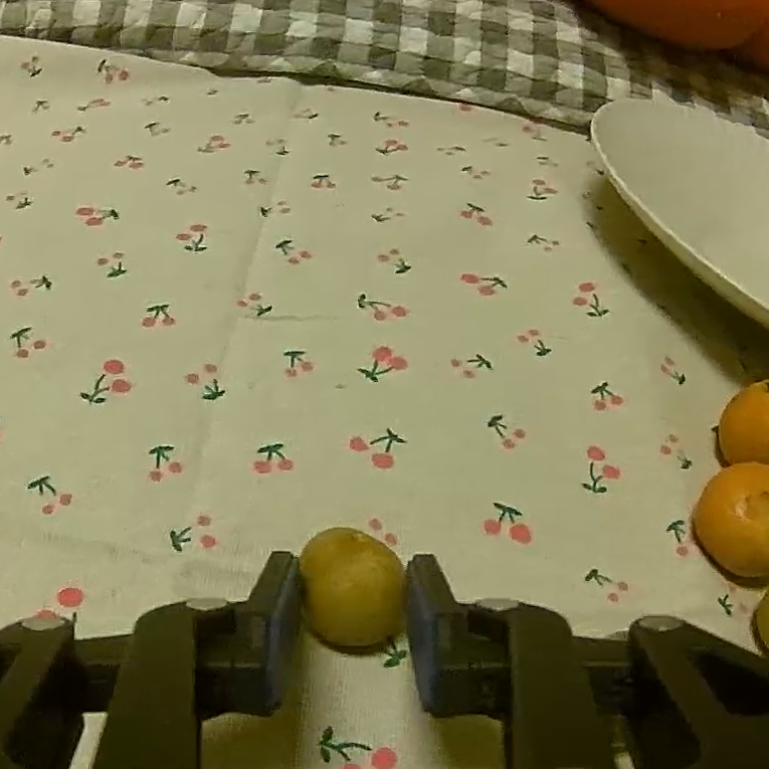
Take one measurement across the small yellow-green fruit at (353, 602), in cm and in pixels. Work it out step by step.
Actual span ≈ 2.8 cm
Opposite edges: (347, 527), (358, 647)
Span in pixels = √((358 - 347)² + (647 - 527)²) = 121 px
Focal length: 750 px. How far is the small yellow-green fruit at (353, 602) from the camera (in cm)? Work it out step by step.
Distance = focal length · actual span / span in pixels = 750 · 2.8 / 121 = 17.4 cm
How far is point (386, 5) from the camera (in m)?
0.382
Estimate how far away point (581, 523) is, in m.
0.210
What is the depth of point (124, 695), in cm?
7.8
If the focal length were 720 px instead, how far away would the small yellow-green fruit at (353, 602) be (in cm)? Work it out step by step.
Distance = focal length · actual span / span in pixels = 720 · 2.8 / 121 = 16.7 cm
